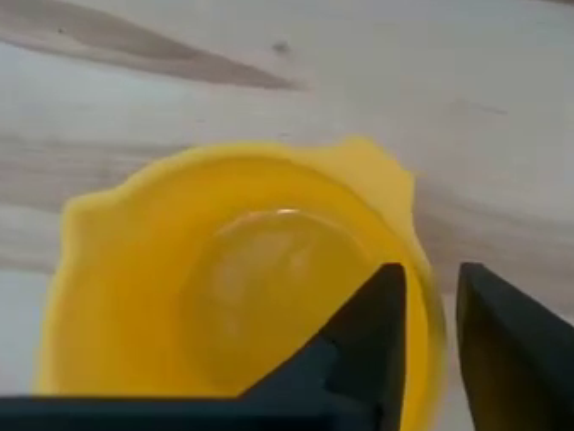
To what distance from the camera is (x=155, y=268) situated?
12.9 cm

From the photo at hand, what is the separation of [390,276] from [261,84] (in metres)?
0.08

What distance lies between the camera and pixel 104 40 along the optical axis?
0.17m

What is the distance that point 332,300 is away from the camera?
0.13m

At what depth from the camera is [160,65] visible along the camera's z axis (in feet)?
0.53

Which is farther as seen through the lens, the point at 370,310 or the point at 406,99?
the point at 406,99

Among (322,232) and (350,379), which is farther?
(322,232)

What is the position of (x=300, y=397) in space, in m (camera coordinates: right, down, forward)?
(0.002, 0.019, 0.060)

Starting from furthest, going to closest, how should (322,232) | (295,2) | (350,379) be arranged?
(295,2), (322,232), (350,379)

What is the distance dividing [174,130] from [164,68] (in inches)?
0.71

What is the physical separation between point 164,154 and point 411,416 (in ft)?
0.31

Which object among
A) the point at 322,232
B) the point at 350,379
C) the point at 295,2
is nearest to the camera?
the point at 350,379

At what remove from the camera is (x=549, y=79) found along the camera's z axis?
138 mm

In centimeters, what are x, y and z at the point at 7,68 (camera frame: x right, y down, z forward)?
(-7.9, -4.2, 17.1)

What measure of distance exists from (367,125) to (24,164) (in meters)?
0.10

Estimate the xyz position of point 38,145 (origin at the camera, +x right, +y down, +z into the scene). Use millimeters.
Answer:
(-69, -20, 167)

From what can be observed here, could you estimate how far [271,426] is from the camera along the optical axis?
0.04 metres

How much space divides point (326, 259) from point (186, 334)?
3.8 cm

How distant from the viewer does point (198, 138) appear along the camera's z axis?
0.16m

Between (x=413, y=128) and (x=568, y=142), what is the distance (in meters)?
0.04

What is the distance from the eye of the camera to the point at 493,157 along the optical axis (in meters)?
0.14

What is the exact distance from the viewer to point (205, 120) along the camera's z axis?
157 mm
